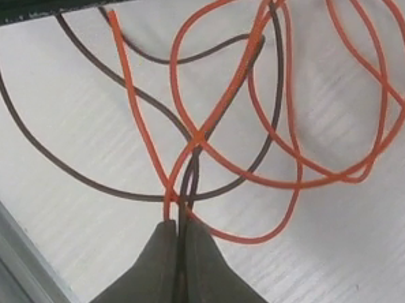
Give me the range from the camera to the spot at (300, 210). Report lengths in inches. Around 8.1 inches.
what is distance between the spot at (300, 210) and the spot at (400, 40)
Report lengths in inches. Around 2.8 inches.
What is the distance between the camera and the spot at (400, 40) in inches? Around 7.5 inches.
How far away does the spot at (88, 97) sit from the point where this was shot in inches? Around 9.2 inches.
Can you tell how far the spot at (217, 172) is from the camera in inches? Around 8.5 inches.
What's the camera depth reading for the spot at (302, 122) in inches? Around 8.0 inches.
